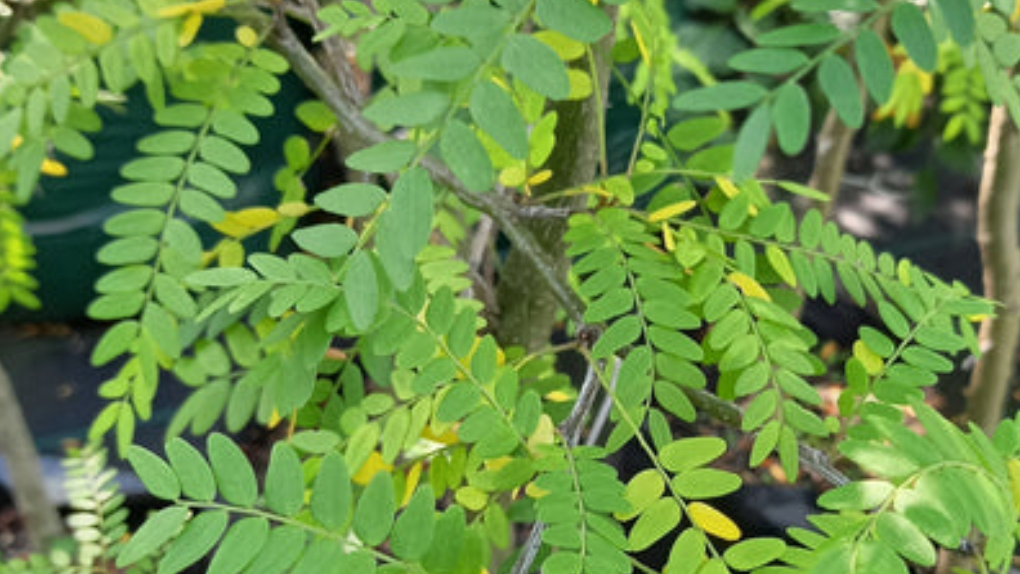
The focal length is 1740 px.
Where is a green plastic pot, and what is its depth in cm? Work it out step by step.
Pixel: (94, 204)
Endpoints: (34, 253), (300, 91)
Apparent span = √((300 - 34)² + (253 - 91)²) = 311 px
Physical span ≈ 32.2 cm
Distance from the camera = focal length × physical span / apparent span = 1740 × 32.2 / 311 = 180.2 cm
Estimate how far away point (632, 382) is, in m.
0.77
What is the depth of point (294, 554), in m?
0.75
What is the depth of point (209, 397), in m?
0.94
